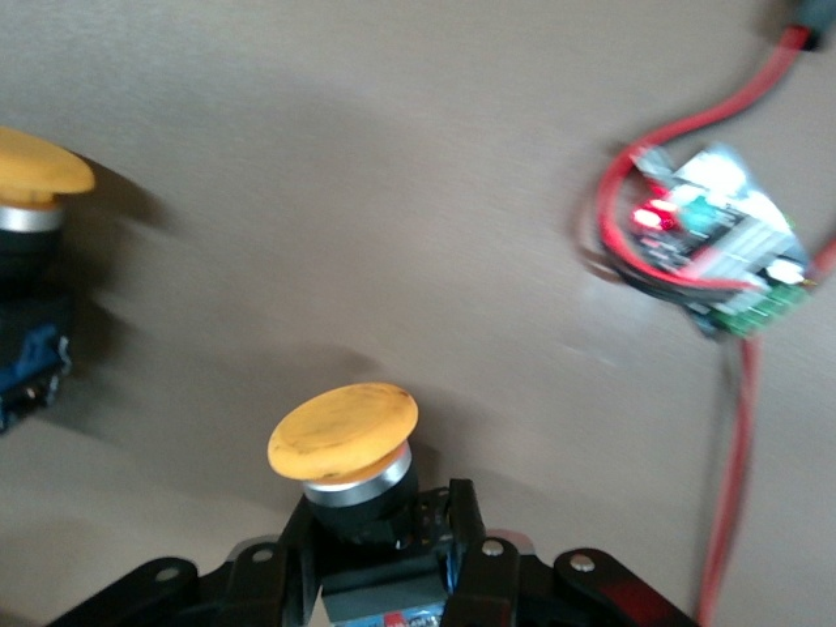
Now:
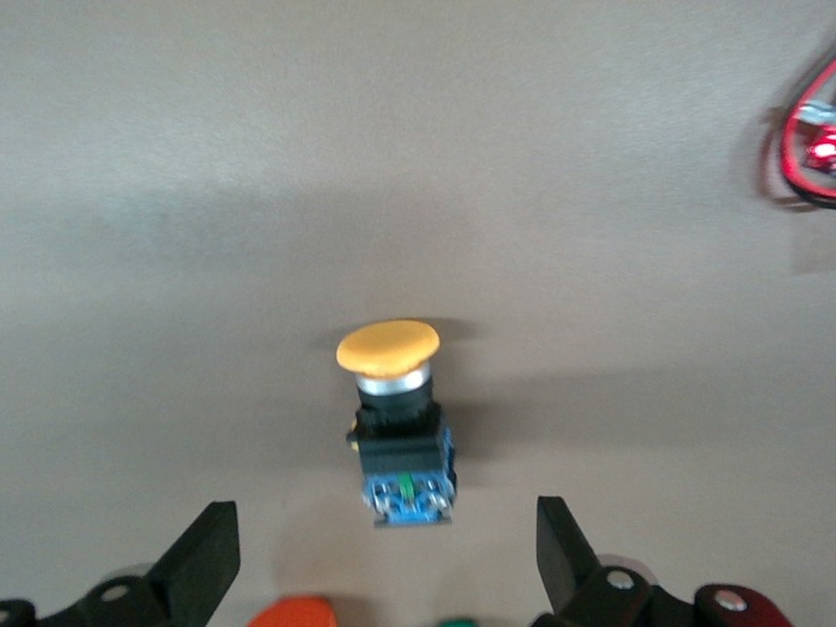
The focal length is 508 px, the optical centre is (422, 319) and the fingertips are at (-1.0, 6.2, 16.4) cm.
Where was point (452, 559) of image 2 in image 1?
[0, 518]
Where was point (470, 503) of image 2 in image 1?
[63, 450]
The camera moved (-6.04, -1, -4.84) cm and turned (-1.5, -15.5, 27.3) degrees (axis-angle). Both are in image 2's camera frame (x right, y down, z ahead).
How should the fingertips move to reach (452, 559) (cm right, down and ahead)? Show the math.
Match in image 1: (0, 518)
Lens distortion: small
Corrected for the turn = (0, 518) rotated by (1.5, 15.5, -27.3) degrees = (301, 595)
Parallax in x = 301 − 452 = -151 px
Pixels from centre = 301 − 422 = -121 px
Depth = (focal length × move right − pixels from centre × move ahead) / parallax = (508 × (-6.04) − (-121) × (-4.84)) / (-151) = (-3068.32 − 585.64) / (-151) = -3653.96 / (-151) = 24.2 cm
Right of the camera ≈ 1.5 cm
Down from the camera ≈ 11.6 cm
Offset = (right, down, depth) − fingertips = (1.5, 11.6, 24.2) − (-1.0, 6.2, 16.4) = (2.5, 5.4, 7.8) cm
Between the fingers? no
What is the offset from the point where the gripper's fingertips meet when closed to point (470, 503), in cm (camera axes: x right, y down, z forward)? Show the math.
Match in image 1: (63, 450)
Lens distortion: small
Corrected for the turn = (63, 450) rotated by (1.5, 15.5, -27.3) degrees = (318, 524)
Parallax in x = 318 − 470 = -152 px
Pixels from centre = 318 − 422 = -104 px
Depth = (focal length × move right − pixels from centre × move ahead) / parallax = (508 × (-6.04) − (-104) × (-4.84)) / (-152) = (-3068.32 − 503.36) / (-152) = -3571.68 / (-152) = 23.5 cm
Right of the camera = (x − centre x) × depth / focal length = (470 − 422) × 23.5 / 508 = 2.2 cm
Down from the camera = (y − centre y) × depth / focal length = (503 − 319) × 23.5 / 508 = 8.5 cm
Offset = (right, down, depth) − fingertips = (2.2, 8.5, 23.5) − (-1.0, 6.2, 16.4) = (3.2, 2.3, 7.1) cm
Between the fingers? no
